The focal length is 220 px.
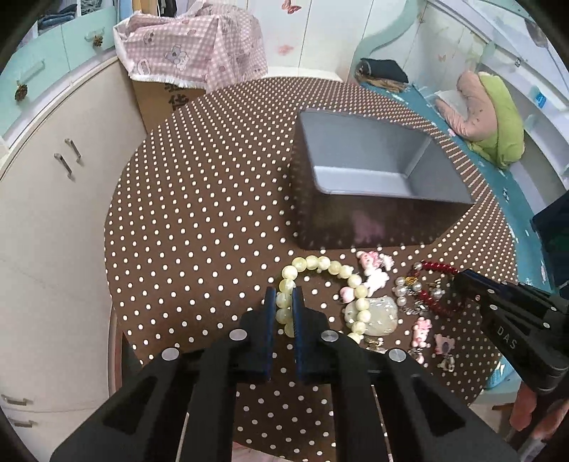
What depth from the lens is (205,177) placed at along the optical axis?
205 mm

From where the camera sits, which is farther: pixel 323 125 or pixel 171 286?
pixel 323 125

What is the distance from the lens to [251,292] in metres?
0.154

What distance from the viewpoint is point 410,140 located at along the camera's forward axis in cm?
18.4

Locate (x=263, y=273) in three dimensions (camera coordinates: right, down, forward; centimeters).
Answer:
(-1.7, 2.6, 16.2)

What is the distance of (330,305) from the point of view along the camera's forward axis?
0.154 meters

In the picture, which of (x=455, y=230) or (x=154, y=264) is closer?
(x=154, y=264)

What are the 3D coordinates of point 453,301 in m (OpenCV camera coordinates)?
(0.163, 0.061, 0.161)

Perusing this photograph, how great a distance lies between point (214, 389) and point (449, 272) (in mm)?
222

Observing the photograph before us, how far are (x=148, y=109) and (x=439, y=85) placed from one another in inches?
84.56

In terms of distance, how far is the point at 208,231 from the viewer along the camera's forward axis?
175 mm

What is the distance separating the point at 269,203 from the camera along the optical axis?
0.194 m

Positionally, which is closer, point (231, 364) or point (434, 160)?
point (231, 364)

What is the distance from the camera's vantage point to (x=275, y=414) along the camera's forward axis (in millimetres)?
112

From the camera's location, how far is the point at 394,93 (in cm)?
110.9

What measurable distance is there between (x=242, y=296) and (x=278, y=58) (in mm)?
1669

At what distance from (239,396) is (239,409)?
11 millimetres

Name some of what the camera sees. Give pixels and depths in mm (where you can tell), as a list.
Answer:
- round table (213, 213): 184 mm
- open grey box (373, 170): 227 mm
- red bracelet (435, 268)
- cabinet (53, 213)
- pale green bead bracelet (322, 265)
